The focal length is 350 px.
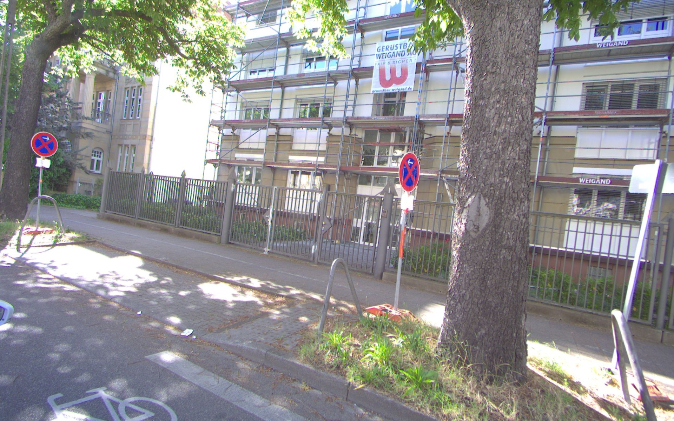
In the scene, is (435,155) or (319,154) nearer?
(435,155)

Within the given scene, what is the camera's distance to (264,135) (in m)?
18.6

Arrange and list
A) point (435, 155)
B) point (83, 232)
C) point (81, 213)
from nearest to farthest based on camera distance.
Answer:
point (83, 232), point (435, 155), point (81, 213)

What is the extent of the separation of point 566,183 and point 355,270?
7227mm

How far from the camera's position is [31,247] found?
7916 mm

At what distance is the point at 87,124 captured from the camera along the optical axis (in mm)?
24360

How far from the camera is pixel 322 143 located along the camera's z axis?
16.8 metres

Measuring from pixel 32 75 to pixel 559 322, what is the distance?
45.9ft

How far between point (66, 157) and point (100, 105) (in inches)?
345

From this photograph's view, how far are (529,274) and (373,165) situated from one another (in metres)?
13.4

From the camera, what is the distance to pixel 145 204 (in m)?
13.5

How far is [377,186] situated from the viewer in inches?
652

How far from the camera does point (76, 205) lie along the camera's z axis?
63.3 feet

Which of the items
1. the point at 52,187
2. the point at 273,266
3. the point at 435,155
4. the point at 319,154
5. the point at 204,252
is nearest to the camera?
the point at 273,266

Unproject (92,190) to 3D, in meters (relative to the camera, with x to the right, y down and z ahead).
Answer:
(-16.23, -1.86, 22.84)

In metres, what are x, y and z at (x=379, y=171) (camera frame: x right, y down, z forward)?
(1.63, -1.85, 13.83)

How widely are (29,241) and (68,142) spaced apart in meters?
21.9

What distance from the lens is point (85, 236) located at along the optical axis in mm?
9606

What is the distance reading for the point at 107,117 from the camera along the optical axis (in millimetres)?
25749

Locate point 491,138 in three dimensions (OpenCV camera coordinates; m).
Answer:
(1.43, -0.73, 3.23)

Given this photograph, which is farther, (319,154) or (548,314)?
(319,154)

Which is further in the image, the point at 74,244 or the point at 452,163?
the point at 452,163

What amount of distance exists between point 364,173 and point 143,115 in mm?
17719
